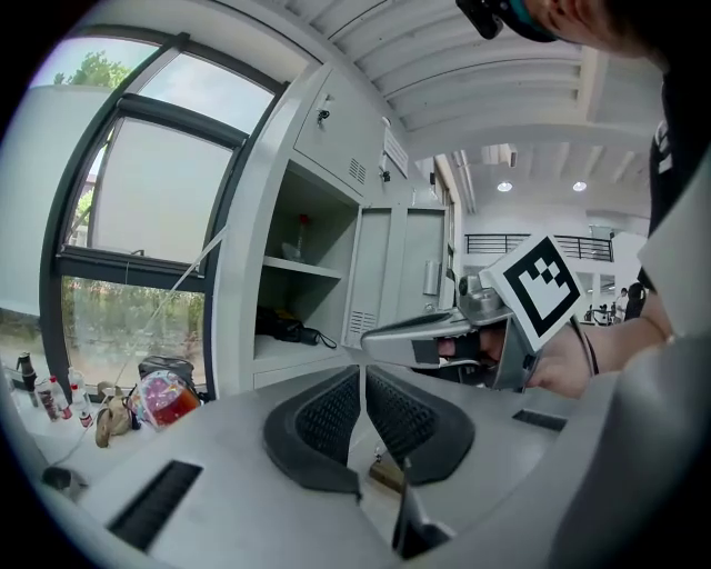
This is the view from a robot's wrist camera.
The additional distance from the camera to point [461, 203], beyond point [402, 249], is 17.0 feet.
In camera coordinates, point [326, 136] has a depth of 1.2 feet.
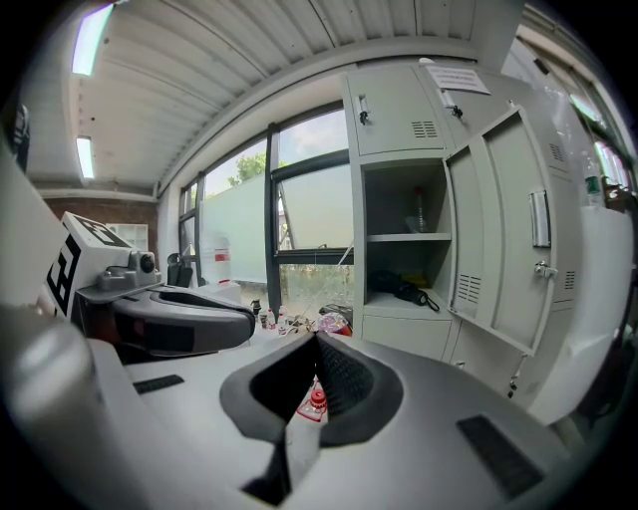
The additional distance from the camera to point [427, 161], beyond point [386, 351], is 0.9 feet.
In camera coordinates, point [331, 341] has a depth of 0.3 feet.
